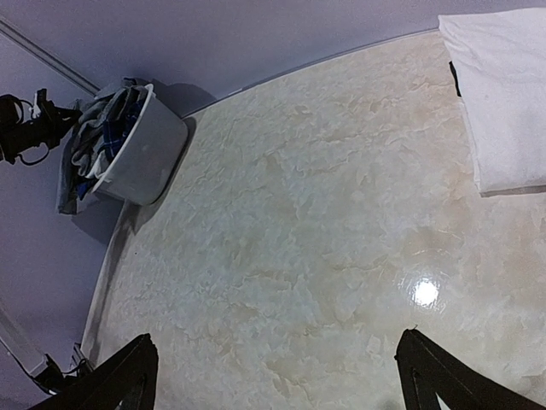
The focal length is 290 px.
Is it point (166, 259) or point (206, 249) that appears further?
point (166, 259)

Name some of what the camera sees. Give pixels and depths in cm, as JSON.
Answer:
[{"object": "folded white cloth", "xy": [504, 94], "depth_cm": 21.1}]

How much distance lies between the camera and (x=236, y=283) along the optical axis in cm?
38.0

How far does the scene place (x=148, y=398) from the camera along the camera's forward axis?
0.263 ft

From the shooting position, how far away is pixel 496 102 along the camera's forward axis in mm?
215

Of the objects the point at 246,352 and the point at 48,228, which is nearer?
the point at 246,352

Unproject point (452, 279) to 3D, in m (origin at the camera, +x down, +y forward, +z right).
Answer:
(0.068, 0.222, 0.160)

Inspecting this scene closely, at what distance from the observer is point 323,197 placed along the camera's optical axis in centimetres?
35.2

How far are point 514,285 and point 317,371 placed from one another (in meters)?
0.204

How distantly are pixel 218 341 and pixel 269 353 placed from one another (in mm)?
86

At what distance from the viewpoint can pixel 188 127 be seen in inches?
27.54

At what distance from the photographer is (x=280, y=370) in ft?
0.933

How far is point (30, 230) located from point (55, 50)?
20.11 inches

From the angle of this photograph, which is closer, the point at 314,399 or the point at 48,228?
the point at 314,399

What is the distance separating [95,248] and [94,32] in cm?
60.0

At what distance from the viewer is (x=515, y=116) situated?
19.9cm

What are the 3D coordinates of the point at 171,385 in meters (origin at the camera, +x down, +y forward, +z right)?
(0.279, 0.369, -0.159)

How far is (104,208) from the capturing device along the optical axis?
2.572 feet
